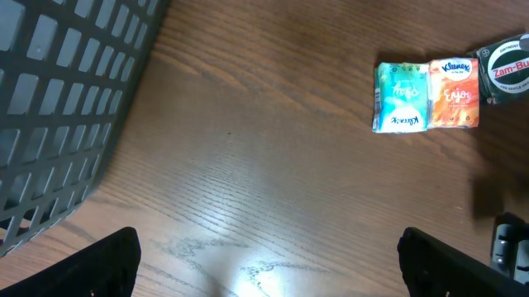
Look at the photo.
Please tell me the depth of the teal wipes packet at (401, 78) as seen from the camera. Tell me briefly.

28.2 cm, roughly.

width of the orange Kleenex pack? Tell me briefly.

Looks like 5.2 cm.

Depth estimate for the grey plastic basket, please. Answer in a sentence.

That's 18.3 cm.

